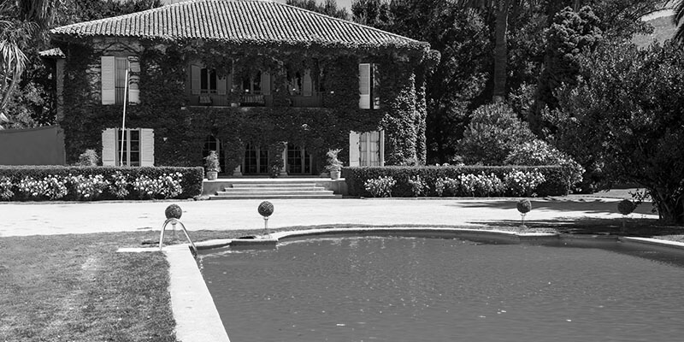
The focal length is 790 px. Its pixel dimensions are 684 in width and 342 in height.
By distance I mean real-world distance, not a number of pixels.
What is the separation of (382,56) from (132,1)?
2055 centimetres

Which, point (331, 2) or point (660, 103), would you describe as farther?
point (331, 2)

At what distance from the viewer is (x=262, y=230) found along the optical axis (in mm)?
17594

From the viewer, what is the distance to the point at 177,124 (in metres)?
36.5

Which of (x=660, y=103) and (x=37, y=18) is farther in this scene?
(x=37, y=18)

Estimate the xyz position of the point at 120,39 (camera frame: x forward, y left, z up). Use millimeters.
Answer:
(35469, 9923, 5870)

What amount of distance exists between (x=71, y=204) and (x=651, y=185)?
18.5 metres

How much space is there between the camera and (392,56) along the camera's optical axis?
38.2m

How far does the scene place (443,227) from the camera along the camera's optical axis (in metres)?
18.1

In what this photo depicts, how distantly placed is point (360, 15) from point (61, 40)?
2294cm

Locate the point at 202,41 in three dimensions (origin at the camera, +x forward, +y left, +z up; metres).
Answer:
(35.97, 6.34, 5.88)

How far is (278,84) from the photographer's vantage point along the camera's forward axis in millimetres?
37969

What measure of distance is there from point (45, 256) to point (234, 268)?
9.94 feet

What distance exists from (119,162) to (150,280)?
88.0 feet

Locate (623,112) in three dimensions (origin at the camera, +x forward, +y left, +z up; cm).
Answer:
(1856, -659, 137)

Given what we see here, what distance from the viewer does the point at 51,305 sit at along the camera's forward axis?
28.7ft

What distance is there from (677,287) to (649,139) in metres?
7.87

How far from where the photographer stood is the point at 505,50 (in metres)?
45.3

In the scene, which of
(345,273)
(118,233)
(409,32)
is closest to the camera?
(345,273)

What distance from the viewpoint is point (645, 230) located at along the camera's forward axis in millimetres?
17812

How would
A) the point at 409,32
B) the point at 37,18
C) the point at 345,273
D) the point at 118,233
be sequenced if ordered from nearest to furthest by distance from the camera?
the point at 345,273, the point at 118,233, the point at 37,18, the point at 409,32

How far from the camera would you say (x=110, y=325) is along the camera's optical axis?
782cm

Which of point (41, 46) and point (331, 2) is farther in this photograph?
point (331, 2)
